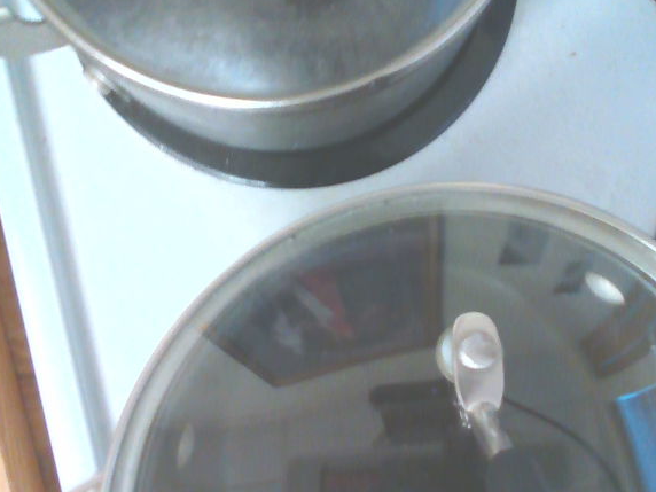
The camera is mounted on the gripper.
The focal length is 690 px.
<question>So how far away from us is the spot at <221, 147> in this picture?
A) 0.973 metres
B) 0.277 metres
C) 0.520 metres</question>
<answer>B</answer>
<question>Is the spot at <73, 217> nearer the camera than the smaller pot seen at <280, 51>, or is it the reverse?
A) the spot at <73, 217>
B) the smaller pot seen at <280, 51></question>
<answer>B</answer>
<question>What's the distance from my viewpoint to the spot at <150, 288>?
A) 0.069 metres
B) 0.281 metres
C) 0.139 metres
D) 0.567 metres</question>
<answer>B</answer>
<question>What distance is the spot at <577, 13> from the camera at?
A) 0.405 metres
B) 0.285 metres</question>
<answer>B</answer>
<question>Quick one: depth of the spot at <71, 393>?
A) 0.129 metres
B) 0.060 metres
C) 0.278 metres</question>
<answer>C</answer>
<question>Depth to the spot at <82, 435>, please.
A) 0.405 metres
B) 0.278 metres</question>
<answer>B</answer>
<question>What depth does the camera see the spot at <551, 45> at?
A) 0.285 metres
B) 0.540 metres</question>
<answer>A</answer>
